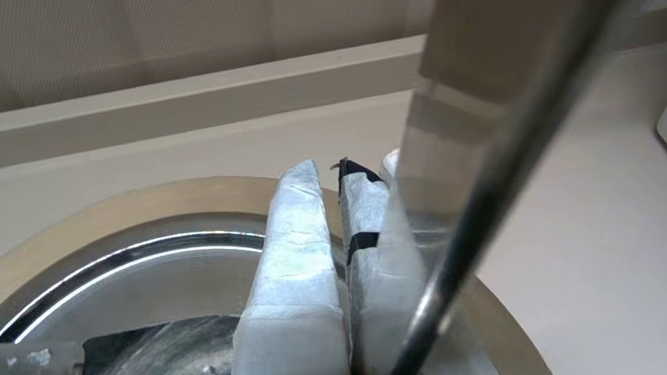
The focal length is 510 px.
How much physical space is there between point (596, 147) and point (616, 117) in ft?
0.099

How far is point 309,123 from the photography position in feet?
1.004

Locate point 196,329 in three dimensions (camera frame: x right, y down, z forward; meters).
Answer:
(-0.060, 0.062, 0.217)

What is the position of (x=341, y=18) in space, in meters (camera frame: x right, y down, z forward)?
(0.004, -0.104, 0.315)

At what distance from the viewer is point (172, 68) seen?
0.984 feet

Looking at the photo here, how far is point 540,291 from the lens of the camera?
250mm

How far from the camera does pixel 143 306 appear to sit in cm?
22.4

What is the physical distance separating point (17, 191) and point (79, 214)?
0.051m

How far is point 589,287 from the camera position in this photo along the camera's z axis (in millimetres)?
253

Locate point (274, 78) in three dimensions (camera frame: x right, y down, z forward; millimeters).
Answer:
(-34, -63, 292)

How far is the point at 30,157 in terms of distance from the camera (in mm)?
274

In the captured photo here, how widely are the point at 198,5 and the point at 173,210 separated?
0.376 feet

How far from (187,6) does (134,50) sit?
41 mm

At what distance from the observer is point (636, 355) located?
23.5cm

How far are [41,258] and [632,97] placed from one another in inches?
13.72

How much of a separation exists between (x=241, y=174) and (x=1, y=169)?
0.138 metres

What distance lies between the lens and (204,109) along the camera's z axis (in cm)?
29.1

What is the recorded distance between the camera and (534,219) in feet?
0.898
